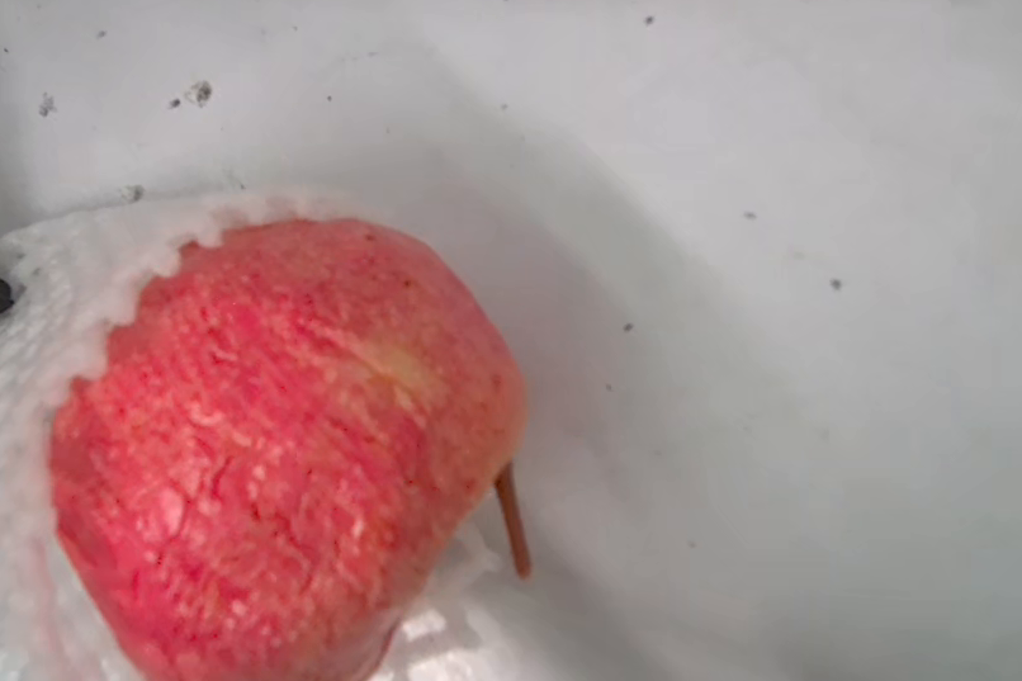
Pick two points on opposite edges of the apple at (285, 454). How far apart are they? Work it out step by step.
Actual size ≈ 5.1 cm
Edge pixels: (162, 277), (400, 620)
Apparent size = √((400 - 162)² + (620 - 277)²) = 417 px
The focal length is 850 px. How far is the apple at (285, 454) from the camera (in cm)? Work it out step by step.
Depth = focal length · actual size / apparent size = 850 · 5.1 / 417 = 10.4 cm
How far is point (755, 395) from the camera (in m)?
0.127
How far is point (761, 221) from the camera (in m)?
0.127
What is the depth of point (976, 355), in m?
0.116
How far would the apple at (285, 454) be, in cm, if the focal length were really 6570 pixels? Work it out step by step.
Depth = focal length · actual size / apparent size = 6570 · 5.1 / 417 = 80.4 cm
